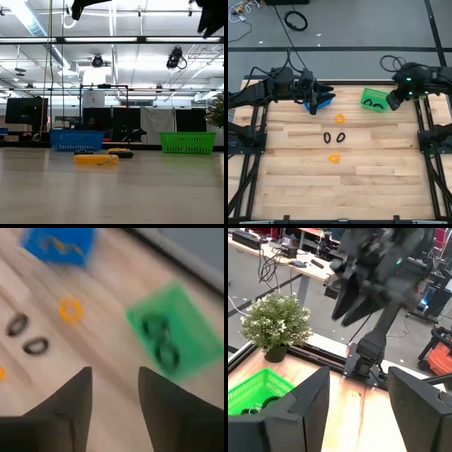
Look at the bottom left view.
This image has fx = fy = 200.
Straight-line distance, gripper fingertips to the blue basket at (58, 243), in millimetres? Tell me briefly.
The blue basket at (58, 243) sits 446 millimetres from the gripper's fingertips.

